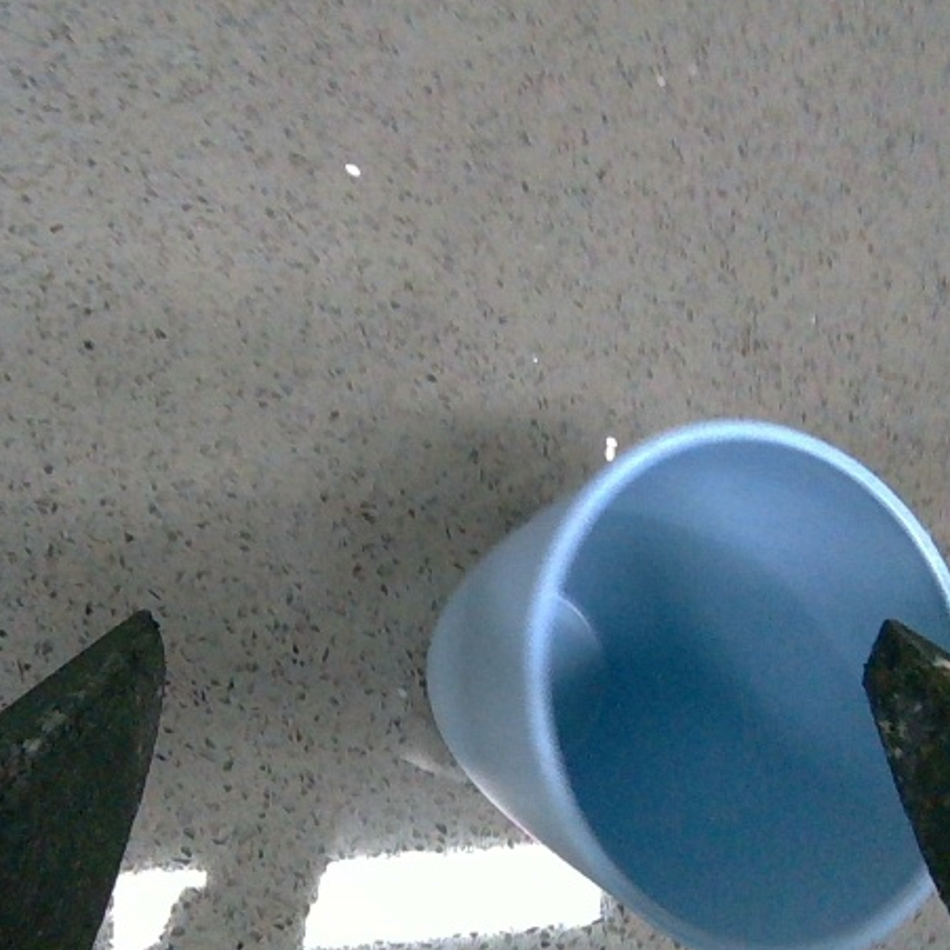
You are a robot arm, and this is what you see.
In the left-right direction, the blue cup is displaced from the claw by 0.043 metres to the right.
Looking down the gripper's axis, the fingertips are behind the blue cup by 0.079 metres.
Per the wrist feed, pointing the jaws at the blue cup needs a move down.
